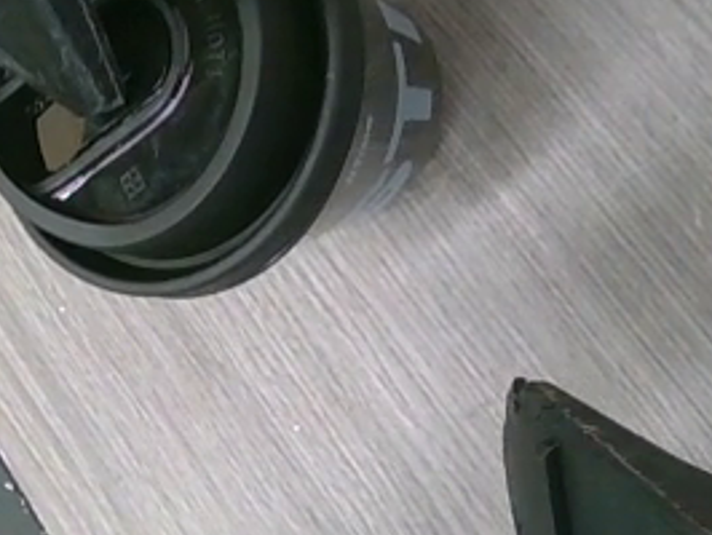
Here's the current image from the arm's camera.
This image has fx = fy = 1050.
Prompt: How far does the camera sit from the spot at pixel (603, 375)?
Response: It's about 27.9 cm away.

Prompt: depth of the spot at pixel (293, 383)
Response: 31.5 cm or so.

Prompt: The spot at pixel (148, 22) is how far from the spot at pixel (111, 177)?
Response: Approximately 3.0 cm.

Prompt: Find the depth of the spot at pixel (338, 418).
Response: About 31.1 cm.

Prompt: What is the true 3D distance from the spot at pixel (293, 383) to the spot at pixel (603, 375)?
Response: It's about 9.0 cm.

